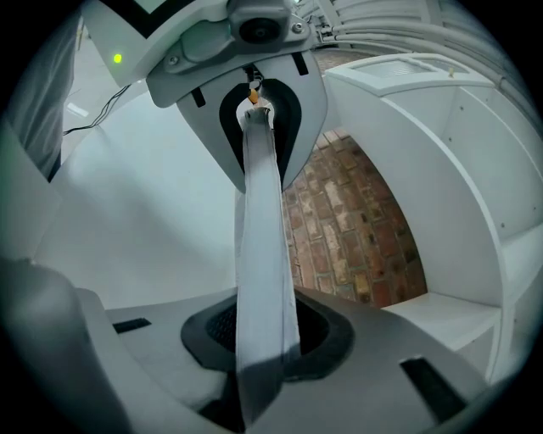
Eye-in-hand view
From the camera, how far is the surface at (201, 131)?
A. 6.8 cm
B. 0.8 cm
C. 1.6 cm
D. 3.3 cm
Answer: A
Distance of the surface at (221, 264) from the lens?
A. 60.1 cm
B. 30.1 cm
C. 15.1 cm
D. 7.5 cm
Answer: B
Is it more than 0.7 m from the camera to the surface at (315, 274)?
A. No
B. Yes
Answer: A
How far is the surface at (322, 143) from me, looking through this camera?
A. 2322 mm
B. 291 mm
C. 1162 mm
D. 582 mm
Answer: D
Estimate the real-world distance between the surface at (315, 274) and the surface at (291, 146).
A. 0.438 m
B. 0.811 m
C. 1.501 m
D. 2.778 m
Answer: A
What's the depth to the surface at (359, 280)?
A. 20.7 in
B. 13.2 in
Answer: B
